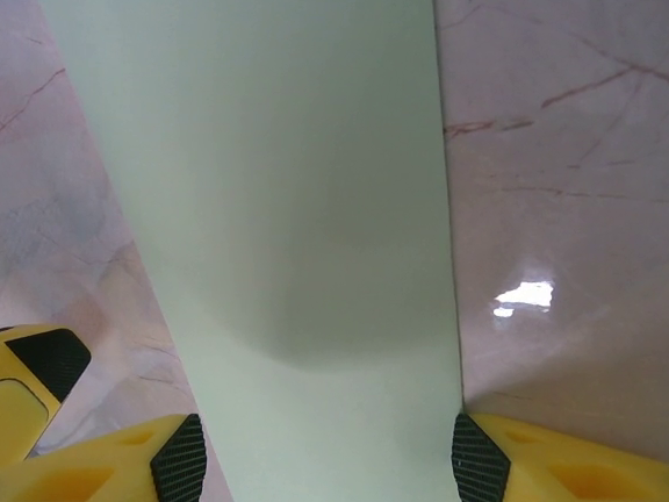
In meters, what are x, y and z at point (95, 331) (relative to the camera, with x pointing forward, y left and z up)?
(0.179, 0.096, -0.032)

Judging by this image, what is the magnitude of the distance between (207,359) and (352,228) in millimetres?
77

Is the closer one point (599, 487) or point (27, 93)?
point (599, 487)

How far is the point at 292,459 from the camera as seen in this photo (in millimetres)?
135

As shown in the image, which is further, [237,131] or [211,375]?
[211,375]

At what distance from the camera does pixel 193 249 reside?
11.5 cm

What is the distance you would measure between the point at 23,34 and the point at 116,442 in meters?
0.107

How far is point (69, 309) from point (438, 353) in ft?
0.535

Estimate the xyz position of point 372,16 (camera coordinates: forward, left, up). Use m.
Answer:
(0.067, -0.005, 0.034)

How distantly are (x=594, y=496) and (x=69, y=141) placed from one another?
0.145m

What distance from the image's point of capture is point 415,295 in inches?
3.30

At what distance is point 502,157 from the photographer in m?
0.065

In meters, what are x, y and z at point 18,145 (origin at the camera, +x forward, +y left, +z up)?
(0.146, 0.103, 0.034)

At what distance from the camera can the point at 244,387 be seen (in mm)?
132

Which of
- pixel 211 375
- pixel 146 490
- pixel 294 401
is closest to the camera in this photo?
pixel 146 490

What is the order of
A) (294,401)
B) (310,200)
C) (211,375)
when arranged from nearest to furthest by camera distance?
(310,200) → (294,401) → (211,375)

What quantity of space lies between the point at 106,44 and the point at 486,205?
0.291ft

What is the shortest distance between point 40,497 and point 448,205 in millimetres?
75

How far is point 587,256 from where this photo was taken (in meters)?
0.065

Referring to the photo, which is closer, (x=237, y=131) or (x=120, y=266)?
(x=237, y=131)

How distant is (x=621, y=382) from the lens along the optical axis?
70 mm

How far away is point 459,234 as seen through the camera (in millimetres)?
74

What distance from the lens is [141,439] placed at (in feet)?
0.252
